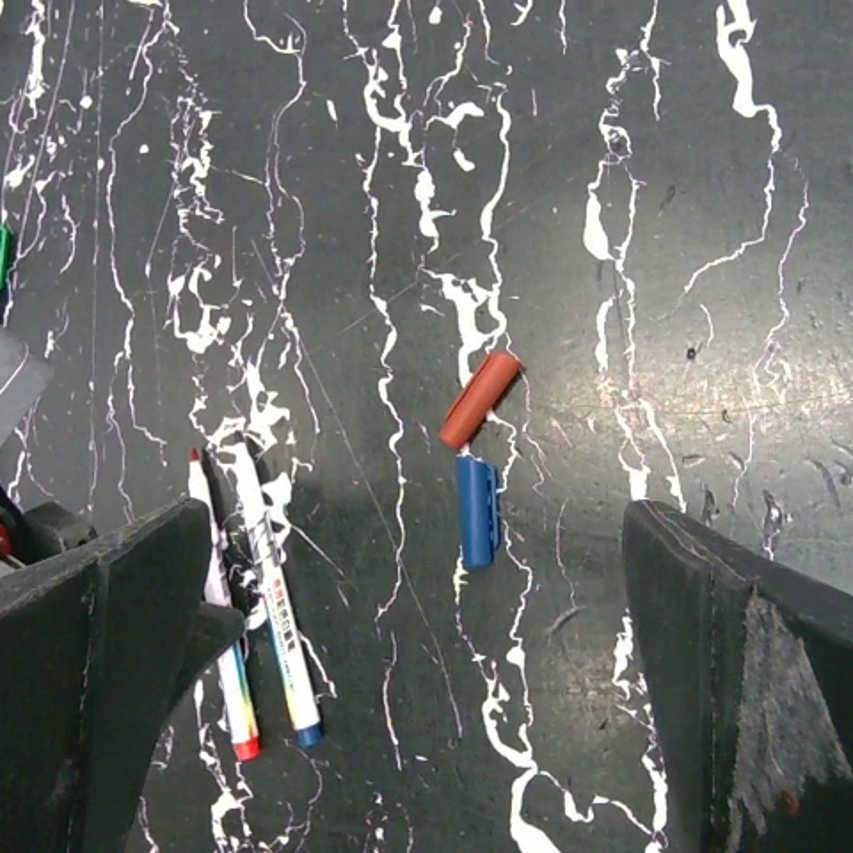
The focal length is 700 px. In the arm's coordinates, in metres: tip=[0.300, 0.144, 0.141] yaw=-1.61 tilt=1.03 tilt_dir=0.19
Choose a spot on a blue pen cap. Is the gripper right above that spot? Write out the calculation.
Blue pen cap: at (477, 478)
Going straight down, the gripper lands at: (538, 509)
Error right in the image ≈ -0.021 m
Error up in the image ≈ 0.011 m
Image right, in the arm's axes = (cos(yaw), sin(yaw)) = (cos(-1.61), sin(-1.61)) = (-0.039, -0.999)
Image up, in the arm's axes = (-sin(yaw), cos(yaw)) = (0.999, -0.039)
Move = error right × image right + error up × image up = -0.021 × (-0.039, -0.999) + 0.011 × (0.999, -0.039) = (0.012, 0.021) m
New position = tip + move = (0.300, 0.144) + (0.012, 0.021) = (0.312, 0.165) m
Distance to move = √(0.012² + 0.021²) = 0.024 m
Lined up (within 0.02 m)? 0.024 ≥ 0.02, so no
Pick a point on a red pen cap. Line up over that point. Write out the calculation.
Red pen cap: at (500, 368)
Going straight down, the gripper lands at: (538, 509)
Error right in the image ≈ -0.012 m
Error up in the image ≈ 0.054 m
Image right, in the arm's axes = (cos(yaw), sin(yaw)) = (cos(-1.61), sin(-1.61)) = (-0.039, -0.999)
Image up, in the arm's axes = (-sin(yaw), cos(yaw)) = (0.999, -0.039)
Move = error right × image right + error up × image up = -0.012 × (-0.039, -0.999) + 0.054 × (0.999, -0.039) = (0.054, 0.010) m
New position = tip + move = (0.300, 0.144) + (0.054, 0.010) = (0.354, 0.154) m
Distance to move = √(0.054² + 0.010²) = 0.055 m
Already lined up (within 0.02 m)? 0.055 ≥ 0.02, so no
